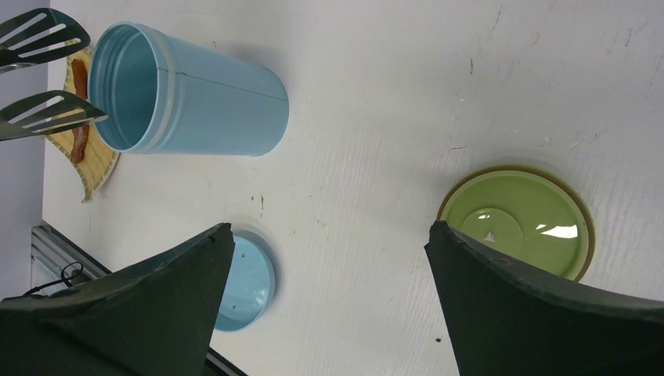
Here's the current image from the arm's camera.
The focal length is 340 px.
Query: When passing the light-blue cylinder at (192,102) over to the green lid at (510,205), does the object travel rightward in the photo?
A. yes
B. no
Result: A. yes
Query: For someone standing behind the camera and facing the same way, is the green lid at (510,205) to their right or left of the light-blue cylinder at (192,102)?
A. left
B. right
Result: B. right
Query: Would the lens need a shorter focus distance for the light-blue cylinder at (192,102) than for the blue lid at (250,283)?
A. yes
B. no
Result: A. yes
